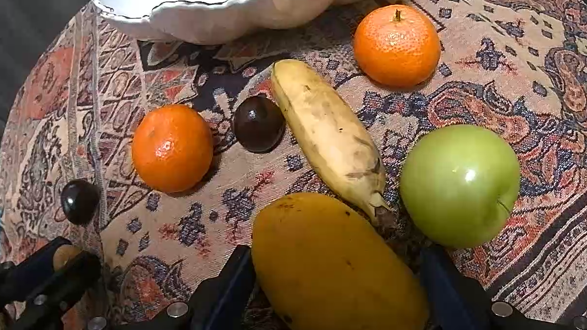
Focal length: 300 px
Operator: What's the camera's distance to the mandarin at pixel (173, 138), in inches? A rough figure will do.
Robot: 5
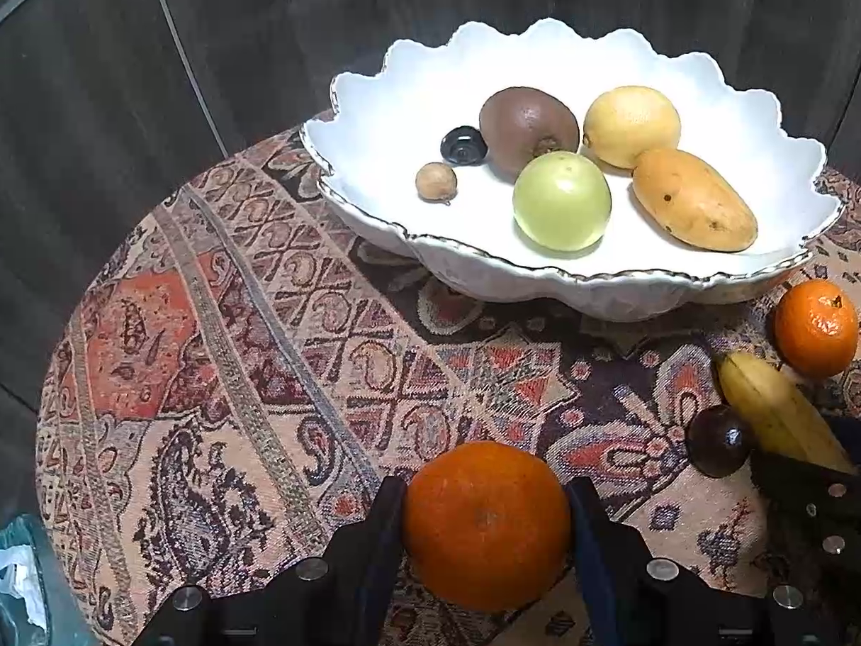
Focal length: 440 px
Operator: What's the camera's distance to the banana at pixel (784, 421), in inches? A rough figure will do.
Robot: 6
